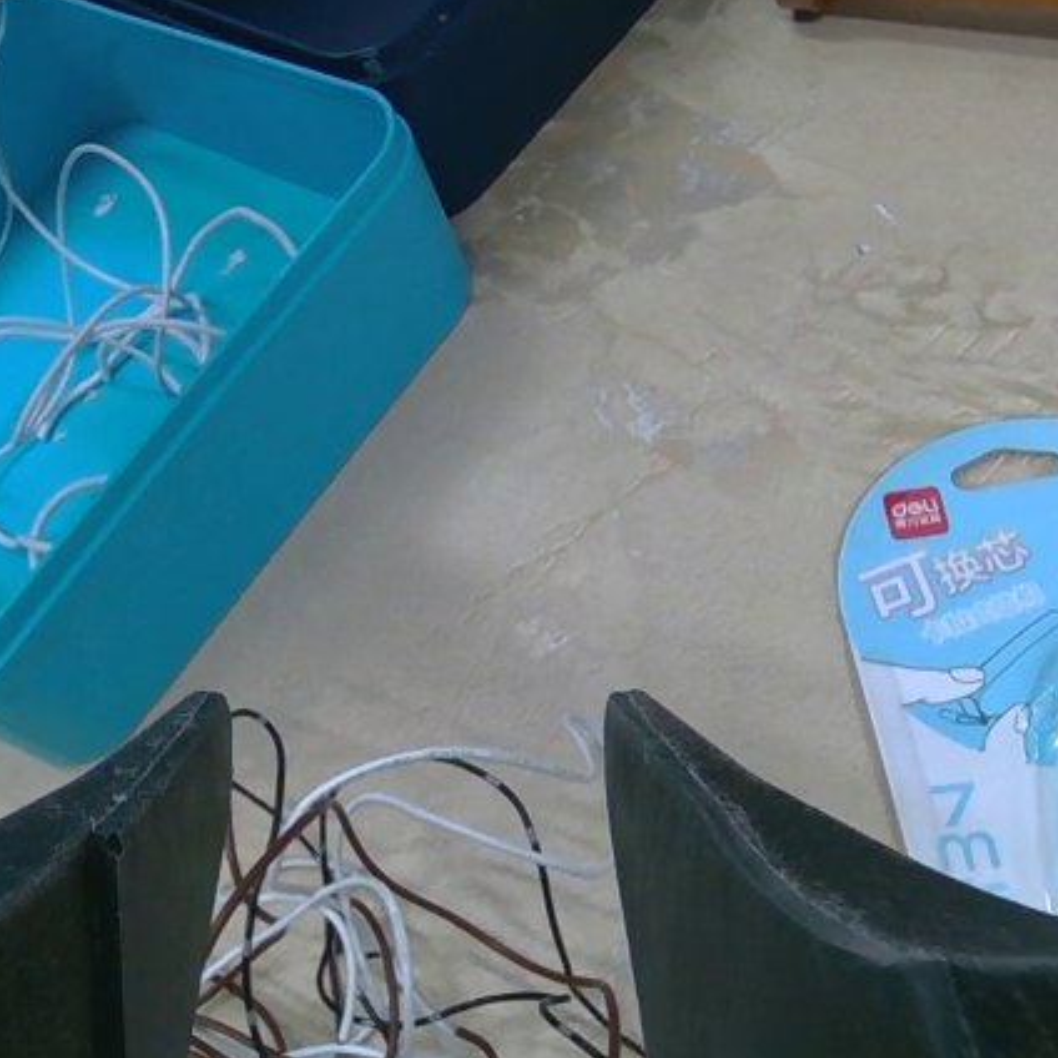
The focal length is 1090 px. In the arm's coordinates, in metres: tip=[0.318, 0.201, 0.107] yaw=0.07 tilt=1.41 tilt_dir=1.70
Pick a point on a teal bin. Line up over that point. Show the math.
Teal bin: pixel (43, 647)
Going straight down, the gripper lands at: (567, 880)
Offset right in the picture ~ -0.106 m
Offset up in the picture ~ 0.050 m
Picture right, in the arm's axes = (cos(yaw), sin(yaw)) = (cos(0.07), sin(0.07)) = (0.998, 0.070)
Picture up, in the arm's axes = (-sin(yaw), cos(yaw)) = (-0.070, 0.998)
Move = offset right * picture right + offset up * picture up = -0.106 * (0.998, 0.070) + 0.050 * (-0.070, 0.998) = (-0.109, 0.042) m
New position = tip + move = (0.318, 0.201) + (-0.109, 0.042) = (0.209, 0.243) m
Distance to move = sqrt((-0.109)**2 + 0.042**2) = 0.117 m
Lined up to begin with (within 0.02 m)? 0.117 >= 0.02, so no
